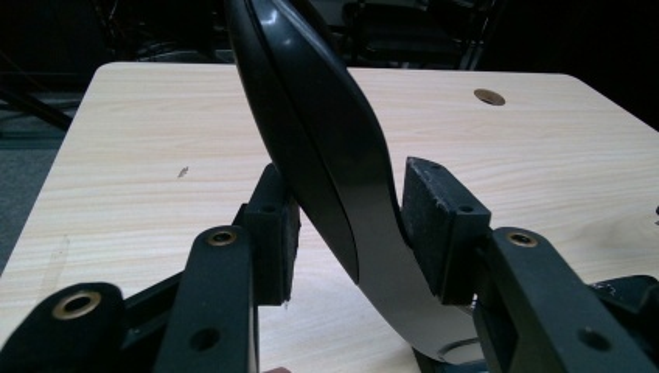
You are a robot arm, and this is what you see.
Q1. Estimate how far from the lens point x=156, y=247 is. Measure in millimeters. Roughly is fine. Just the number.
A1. 260

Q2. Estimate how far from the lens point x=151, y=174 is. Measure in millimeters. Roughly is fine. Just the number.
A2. 312

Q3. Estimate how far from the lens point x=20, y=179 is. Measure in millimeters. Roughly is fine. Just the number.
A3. 1097

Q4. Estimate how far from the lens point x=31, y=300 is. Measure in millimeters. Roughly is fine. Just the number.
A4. 220

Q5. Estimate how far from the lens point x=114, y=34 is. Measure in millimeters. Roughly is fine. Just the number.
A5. 1524

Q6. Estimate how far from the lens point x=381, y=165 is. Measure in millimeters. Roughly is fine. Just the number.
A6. 79

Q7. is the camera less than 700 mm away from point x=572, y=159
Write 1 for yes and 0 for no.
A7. 1

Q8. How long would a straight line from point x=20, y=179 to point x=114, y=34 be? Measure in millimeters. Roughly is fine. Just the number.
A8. 793

